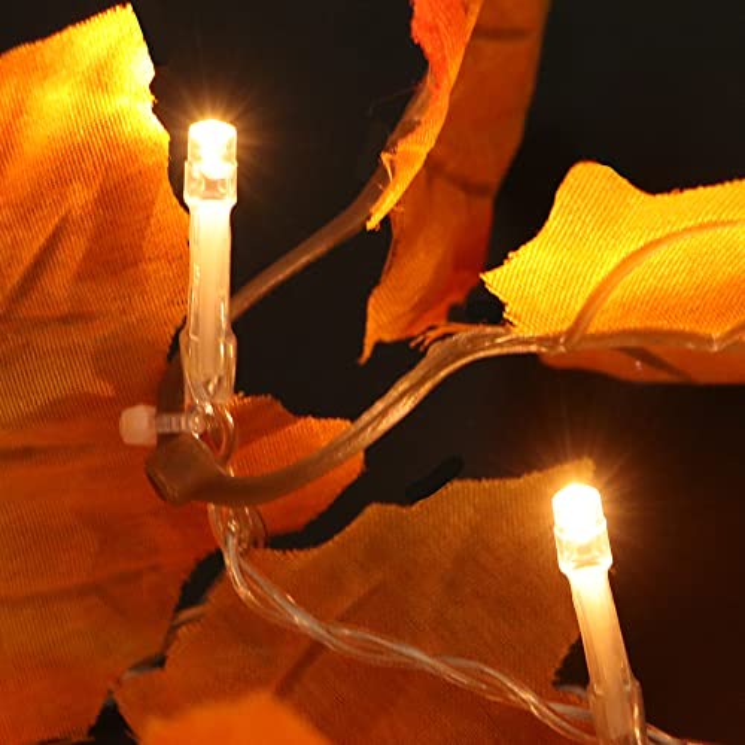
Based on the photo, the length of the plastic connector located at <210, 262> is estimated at 2.8 cm.
